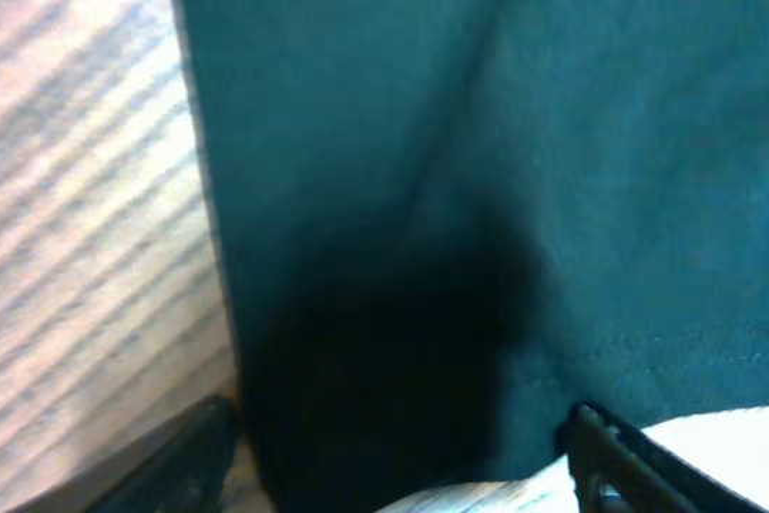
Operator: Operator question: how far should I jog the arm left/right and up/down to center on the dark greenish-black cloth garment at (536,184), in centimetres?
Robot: 2.9 to the right / 4.2 up
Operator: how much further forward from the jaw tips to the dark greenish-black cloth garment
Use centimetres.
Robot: 2.7
